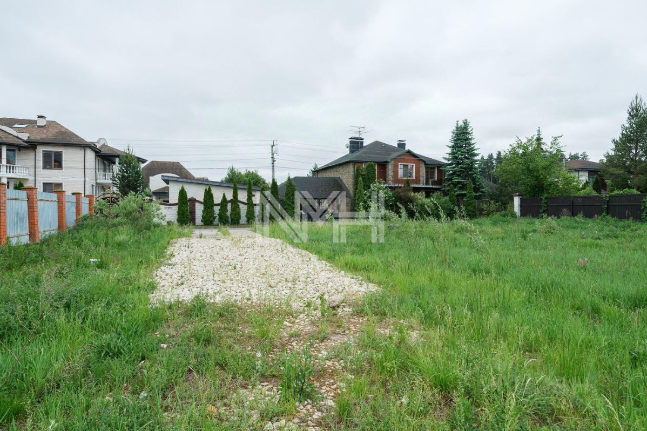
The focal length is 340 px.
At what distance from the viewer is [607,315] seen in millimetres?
3444

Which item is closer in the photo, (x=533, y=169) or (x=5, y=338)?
(x=5, y=338)

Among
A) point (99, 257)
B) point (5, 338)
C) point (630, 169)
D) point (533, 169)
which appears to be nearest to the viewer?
point (5, 338)

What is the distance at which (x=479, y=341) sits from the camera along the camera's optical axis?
293cm

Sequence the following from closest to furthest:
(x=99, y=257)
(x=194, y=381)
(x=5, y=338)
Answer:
1. (x=194, y=381)
2. (x=5, y=338)
3. (x=99, y=257)

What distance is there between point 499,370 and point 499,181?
29.3 meters

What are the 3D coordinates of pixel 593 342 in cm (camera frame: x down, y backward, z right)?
(103, -275, 220)

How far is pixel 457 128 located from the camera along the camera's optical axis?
95.1ft

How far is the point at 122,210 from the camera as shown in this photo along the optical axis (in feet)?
41.3

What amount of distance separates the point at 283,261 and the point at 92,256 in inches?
157

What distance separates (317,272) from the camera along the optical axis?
657 centimetres

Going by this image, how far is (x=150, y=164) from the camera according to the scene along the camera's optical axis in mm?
45460

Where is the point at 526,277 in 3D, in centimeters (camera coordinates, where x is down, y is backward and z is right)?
(90, -492, 296)

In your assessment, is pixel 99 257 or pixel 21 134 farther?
pixel 21 134

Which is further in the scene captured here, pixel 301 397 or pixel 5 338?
pixel 5 338

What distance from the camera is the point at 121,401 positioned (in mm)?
2063

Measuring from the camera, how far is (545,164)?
76.8ft

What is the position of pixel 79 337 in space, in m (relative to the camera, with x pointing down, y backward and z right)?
(1.07, -2.93, -2.15)

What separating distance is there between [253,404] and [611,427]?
1.99 m

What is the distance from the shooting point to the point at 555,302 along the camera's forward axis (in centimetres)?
395

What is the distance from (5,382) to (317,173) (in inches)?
1482

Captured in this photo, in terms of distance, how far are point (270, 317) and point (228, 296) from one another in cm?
114

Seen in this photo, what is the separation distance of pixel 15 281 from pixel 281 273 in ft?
12.7
